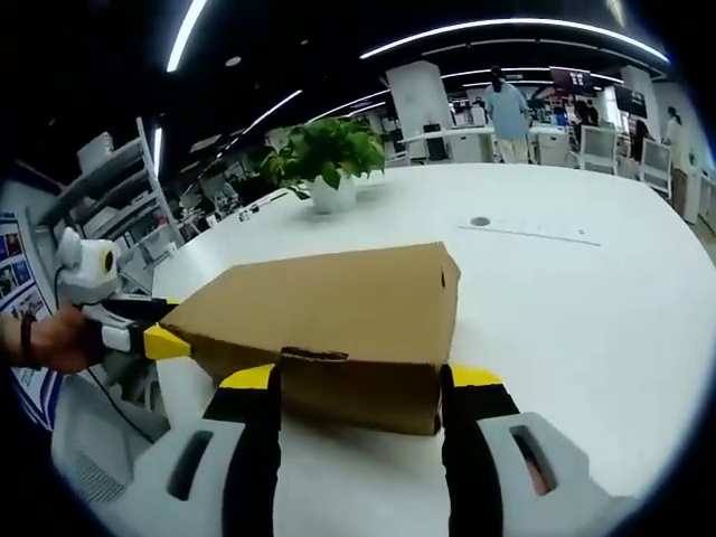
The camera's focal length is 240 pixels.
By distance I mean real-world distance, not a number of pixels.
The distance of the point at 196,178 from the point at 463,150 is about 562 cm.
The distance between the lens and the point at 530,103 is 305 cm.
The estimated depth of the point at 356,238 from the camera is 50 cm.
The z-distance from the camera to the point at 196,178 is 443 cm.
